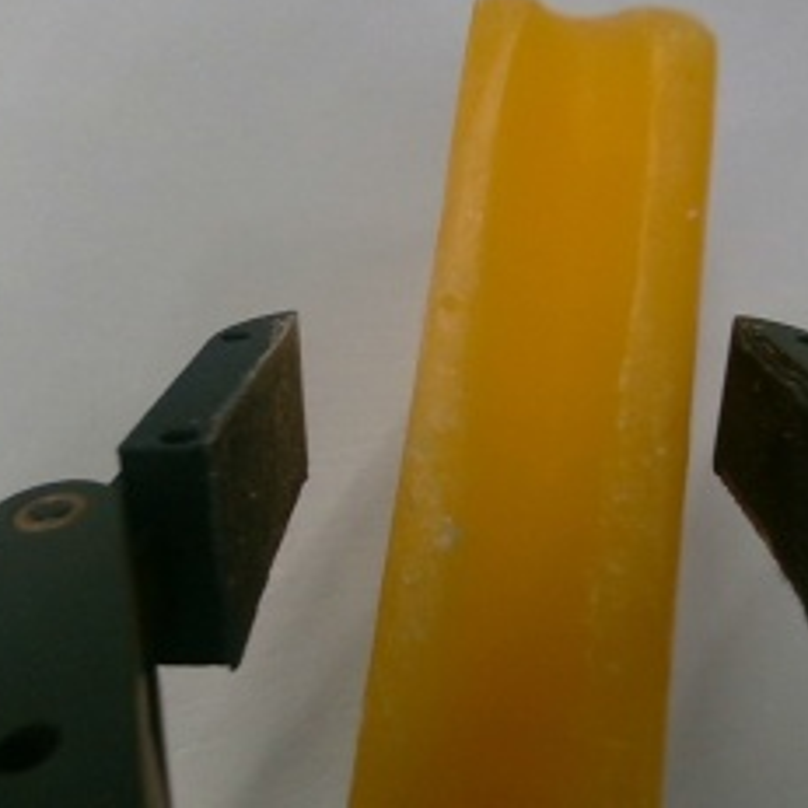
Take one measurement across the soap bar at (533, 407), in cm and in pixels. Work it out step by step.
Actual size: about 3.0 cm
Endpoints: (415, 398), (687, 419)
Size in the image = sqrt((687 - 415)^2 + (419 - 398)^2) = 273 px
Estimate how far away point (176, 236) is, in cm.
15.9
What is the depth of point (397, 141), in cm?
16.4
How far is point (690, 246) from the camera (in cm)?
8.6
